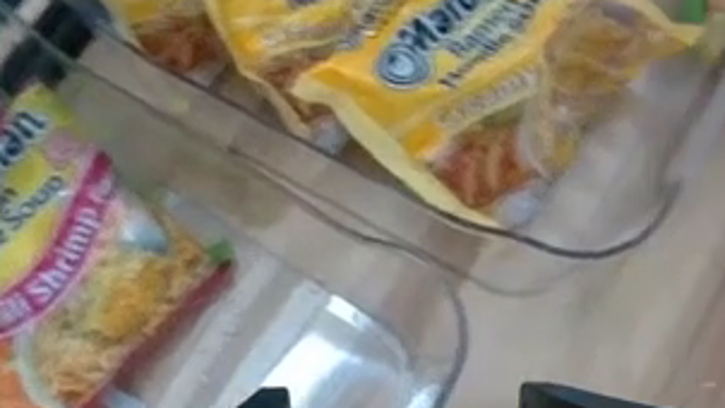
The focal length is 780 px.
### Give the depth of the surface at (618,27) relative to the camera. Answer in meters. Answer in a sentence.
The distance from the camera to the surface at (618,27) is 0.339 meters.

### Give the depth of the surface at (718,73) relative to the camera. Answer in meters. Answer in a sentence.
The distance from the camera to the surface at (718,73) is 0.365 meters.

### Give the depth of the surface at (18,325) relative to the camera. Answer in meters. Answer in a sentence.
The distance from the camera to the surface at (18,325) is 0.295 meters.

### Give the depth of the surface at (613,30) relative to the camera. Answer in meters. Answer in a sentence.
The distance from the camera to the surface at (613,30) is 0.338 meters.

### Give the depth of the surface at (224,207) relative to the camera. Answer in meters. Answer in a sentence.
The distance from the camera to the surface at (224,207) is 0.370 meters.

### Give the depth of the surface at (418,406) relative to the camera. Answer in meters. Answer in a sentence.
The distance from the camera to the surface at (418,406) is 0.335 meters.

